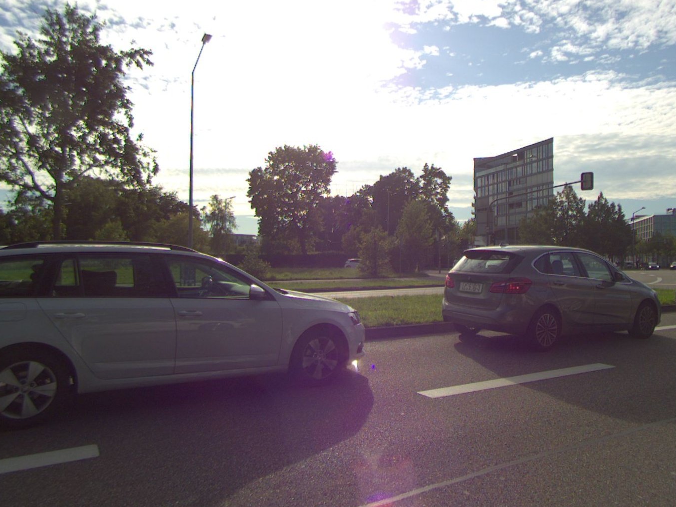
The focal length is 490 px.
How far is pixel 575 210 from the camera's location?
7713 centimetres

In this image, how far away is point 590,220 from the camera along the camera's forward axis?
74125 millimetres

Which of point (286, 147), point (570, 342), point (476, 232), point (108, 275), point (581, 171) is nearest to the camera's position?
point (108, 275)

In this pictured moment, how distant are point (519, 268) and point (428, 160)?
71297mm

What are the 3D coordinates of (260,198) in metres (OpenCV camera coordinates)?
(-12.57, -8.55, 80.11)

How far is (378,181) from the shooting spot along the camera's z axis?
259 feet

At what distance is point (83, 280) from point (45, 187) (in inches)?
770

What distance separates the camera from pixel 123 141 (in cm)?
1919

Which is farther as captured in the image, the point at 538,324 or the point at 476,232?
the point at 476,232

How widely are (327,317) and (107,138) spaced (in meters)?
18.1

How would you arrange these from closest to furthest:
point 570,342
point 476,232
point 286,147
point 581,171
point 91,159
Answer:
point 570,342 → point 91,159 → point 581,171 → point 476,232 → point 286,147

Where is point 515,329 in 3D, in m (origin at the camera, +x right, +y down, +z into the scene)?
(2.59, 1.06, 7.11)

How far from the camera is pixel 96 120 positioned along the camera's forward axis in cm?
2016

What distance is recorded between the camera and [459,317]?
7.80m

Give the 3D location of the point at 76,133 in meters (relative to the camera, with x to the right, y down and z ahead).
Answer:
(-11.20, -4.94, 21.33)

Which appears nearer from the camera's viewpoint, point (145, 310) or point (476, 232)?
point (145, 310)

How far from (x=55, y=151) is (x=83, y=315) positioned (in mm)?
20287

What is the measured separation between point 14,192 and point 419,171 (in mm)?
60684

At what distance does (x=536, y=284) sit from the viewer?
7.35 meters

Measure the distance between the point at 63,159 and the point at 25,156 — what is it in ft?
5.22

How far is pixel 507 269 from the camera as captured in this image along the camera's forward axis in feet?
23.8

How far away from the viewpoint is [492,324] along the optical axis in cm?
717

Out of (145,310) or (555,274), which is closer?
(145,310)
